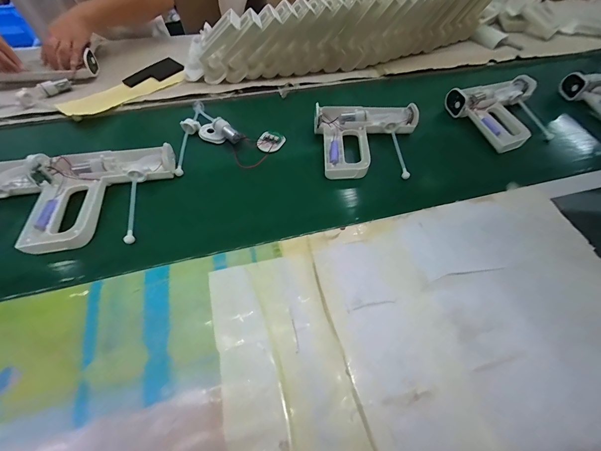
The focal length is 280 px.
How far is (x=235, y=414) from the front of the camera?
0.307 m

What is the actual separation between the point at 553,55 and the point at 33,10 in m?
1.469

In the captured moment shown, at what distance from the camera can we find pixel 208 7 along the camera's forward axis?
1352 mm

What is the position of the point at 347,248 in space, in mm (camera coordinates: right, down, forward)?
(71, 35, 424)

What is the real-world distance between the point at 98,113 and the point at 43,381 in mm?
512

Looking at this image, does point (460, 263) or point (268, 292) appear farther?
point (460, 263)

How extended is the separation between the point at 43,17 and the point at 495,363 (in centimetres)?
118.0

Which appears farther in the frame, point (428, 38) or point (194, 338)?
point (428, 38)

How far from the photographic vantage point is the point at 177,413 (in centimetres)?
30.2

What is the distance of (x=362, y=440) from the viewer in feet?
0.986

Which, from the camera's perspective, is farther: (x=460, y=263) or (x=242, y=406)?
(x=460, y=263)

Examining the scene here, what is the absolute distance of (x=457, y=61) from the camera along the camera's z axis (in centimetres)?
82.3

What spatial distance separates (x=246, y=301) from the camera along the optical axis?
37.3 centimetres

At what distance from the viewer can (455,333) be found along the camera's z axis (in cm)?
36.0

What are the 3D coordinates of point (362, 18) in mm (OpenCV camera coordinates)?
(149, -495, 675)

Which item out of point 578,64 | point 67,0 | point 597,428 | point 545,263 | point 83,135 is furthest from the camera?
point 578,64

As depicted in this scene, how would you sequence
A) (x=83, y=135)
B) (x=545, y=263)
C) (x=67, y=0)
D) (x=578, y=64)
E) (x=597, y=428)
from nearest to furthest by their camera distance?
1. (x=597, y=428)
2. (x=545, y=263)
3. (x=83, y=135)
4. (x=67, y=0)
5. (x=578, y=64)

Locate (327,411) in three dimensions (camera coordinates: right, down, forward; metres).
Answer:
(0.030, 0.208, 0.316)

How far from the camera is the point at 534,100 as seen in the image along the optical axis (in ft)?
2.209

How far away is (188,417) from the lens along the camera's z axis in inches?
11.88

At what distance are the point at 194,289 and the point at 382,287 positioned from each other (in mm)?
259

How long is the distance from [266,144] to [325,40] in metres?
0.337

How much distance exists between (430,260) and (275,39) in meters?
0.588
